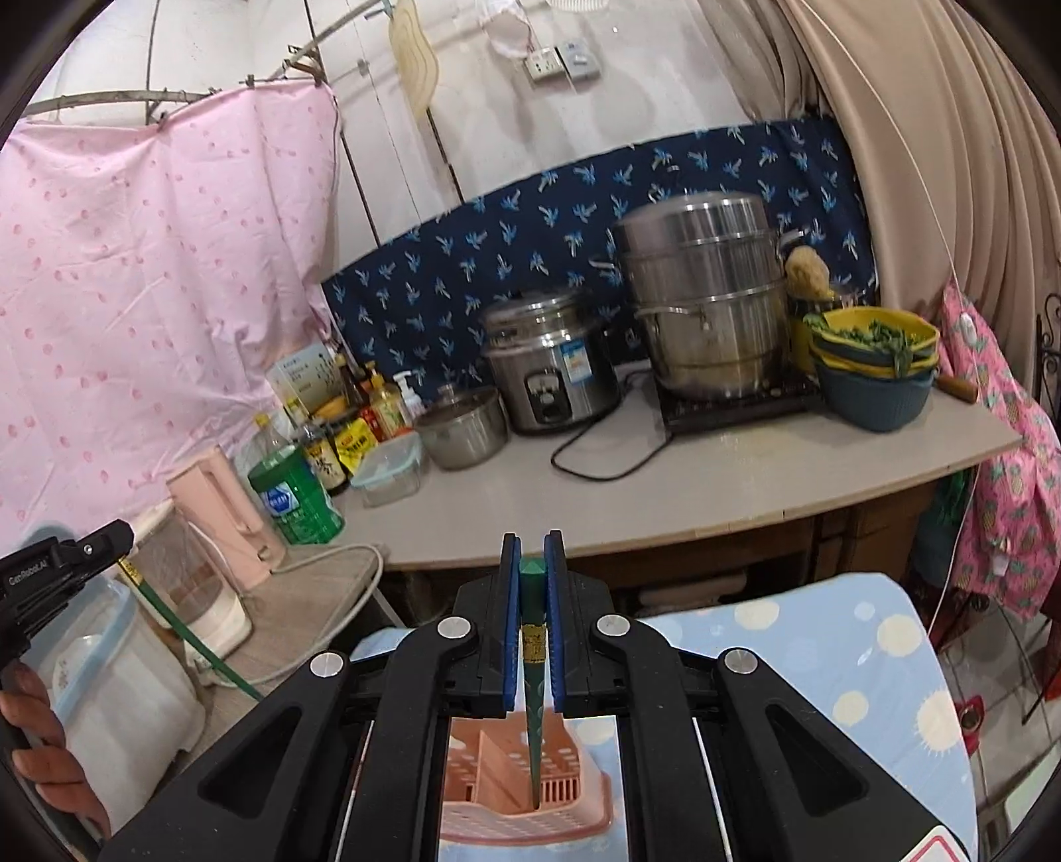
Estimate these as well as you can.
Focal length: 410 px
[request] Horizontally in the photo, is the path from the rice cooker to the light blue cloth at pixel column 795, row 663 to the right or to the left?
[reply] right
[request] If the robot picked up the green bottle, would it need to carry it left or right to reach the light blue cloth at pixel column 795, row 663?
[reply] right
[request] Based on the photo, is the rice cooker too wide to grip with fingers that open to 9.2 cm? Reply YES or NO.
[reply] YES
